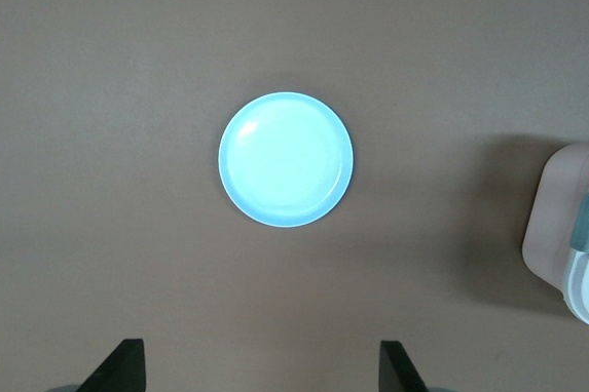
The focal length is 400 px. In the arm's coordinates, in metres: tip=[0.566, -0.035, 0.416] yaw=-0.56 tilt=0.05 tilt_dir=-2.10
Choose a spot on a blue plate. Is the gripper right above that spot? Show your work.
Blue plate: pixel (286, 159)
Going straight down, the gripper lands at: (279, 216)
Gap right in the image ≈ 0.011 m
Gap up in the image ≈ 0.081 m
Image right, in the arm's axes = (cos(yaw), sin(yaw)) = (cos(-0.56), sin(-0.56)) = (0.847, -0.531)
Image up, in the arm's axes = (-sin(yaw), cos(yaw)) = (0.531, 0.847)
Move = gap right × image right + gap up × image up = 0.011 × (0.847, -0.531) + 0.081 × (0.531, 0.847) = (0.052, 0.063) m
New position = tip + move = (0.566, -0.035) + (0.052, 0.063) = (0.618, 0.028) m
Distance to move = √(0.052² + 0.063²) = 0.082 m
Lined up (within 0.02 m)? 0.082 ≥ 0.02, so no
